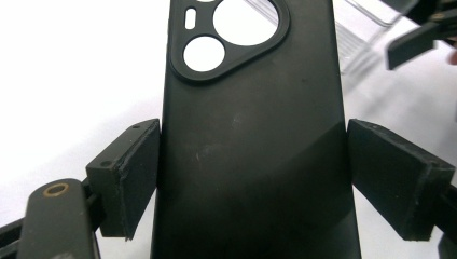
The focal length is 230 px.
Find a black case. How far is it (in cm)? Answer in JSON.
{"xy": [254, 202], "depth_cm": 8.0}
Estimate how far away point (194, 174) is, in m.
0.083
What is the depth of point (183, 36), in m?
0.098
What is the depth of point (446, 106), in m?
0.298
